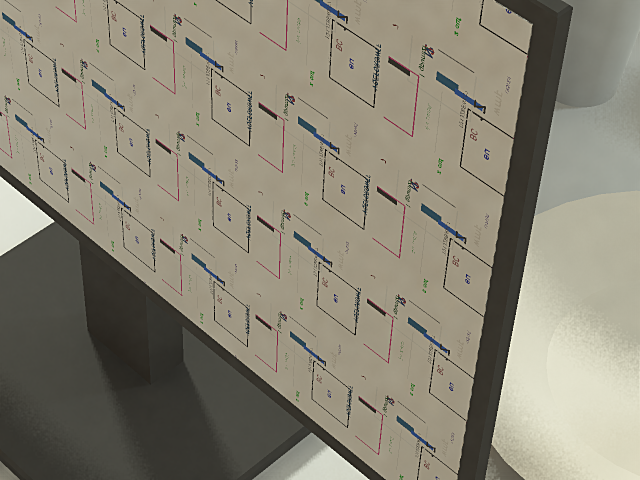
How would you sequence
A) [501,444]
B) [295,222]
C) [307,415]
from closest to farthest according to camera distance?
[295,222], [307,415], [501,444]

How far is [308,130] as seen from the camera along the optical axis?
0.687 meters

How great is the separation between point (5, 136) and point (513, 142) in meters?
0.385

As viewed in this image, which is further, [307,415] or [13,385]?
[13,385]

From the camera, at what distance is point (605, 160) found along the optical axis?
1.111m

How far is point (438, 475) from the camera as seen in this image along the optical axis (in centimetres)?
75.5

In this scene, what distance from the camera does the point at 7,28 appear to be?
0.834 metres

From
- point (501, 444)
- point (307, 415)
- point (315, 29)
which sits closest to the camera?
point (315, 29)

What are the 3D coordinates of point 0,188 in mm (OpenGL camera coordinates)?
(-202, 33, -1073)

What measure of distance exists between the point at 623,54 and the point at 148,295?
40.4 cm

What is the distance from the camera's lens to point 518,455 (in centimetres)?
92.0

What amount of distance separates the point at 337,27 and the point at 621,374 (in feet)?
1.367

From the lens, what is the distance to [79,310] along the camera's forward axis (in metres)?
0.993

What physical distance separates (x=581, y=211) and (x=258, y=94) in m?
0.397

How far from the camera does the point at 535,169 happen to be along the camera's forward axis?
60.1 centimetres

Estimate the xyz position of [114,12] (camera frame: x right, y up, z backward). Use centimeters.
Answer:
(-9.1, 10.1, -75.0)

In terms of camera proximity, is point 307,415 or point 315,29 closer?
point 315,29

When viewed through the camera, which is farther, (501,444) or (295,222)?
(501,444)

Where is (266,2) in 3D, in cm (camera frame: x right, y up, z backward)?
(-2.1, 9.3, -66.1)

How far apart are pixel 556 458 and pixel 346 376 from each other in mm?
208

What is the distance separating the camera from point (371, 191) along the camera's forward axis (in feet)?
2.220

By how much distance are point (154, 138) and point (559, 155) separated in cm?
40.4

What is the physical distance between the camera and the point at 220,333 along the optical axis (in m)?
0.839
